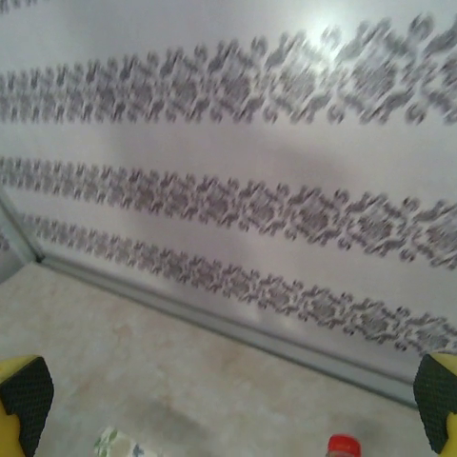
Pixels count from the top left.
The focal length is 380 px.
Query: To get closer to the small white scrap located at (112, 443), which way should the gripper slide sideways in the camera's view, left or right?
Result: Left.
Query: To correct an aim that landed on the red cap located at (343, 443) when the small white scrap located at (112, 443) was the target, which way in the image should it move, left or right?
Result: Left.
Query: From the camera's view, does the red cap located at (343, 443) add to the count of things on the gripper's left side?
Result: No.
